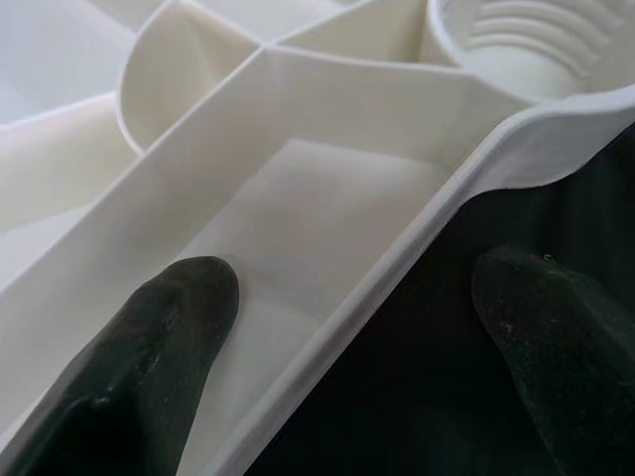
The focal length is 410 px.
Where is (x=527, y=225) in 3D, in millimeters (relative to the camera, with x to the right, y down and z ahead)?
(53, -3, 105)

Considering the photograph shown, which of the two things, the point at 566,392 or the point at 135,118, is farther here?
the point at 135,118

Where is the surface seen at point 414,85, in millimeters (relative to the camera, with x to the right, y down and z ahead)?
(22, -35, 94)

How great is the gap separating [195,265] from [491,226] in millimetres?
74

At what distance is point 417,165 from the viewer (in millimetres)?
115

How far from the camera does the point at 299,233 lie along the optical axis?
0.376 feet

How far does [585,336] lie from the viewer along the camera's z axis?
0.062 m

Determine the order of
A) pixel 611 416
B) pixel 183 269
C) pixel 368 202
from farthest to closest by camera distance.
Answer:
pixel 368 202
pixel 183 269
pixel 611 416

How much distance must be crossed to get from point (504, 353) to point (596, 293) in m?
0.026

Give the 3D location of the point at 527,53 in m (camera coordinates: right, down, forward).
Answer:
(0.063, -0.056, 0.122)

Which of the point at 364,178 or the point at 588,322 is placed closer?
the point at 588,322

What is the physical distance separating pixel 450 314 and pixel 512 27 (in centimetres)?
8.9

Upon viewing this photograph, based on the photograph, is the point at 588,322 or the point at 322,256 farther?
the point at 322,256

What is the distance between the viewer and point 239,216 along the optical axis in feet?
0.391

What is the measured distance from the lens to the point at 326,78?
10.9cm

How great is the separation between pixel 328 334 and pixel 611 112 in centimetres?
6.9

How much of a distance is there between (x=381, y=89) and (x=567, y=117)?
0.044m

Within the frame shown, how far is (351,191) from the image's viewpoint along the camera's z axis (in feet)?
0.377

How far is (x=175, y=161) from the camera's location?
0.107 m

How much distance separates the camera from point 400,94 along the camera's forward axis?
9.9 centimetres

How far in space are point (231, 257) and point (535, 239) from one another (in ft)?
0.267

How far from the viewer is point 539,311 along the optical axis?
0.072 metres

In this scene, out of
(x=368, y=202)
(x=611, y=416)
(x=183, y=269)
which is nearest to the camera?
(x=611, y=416)
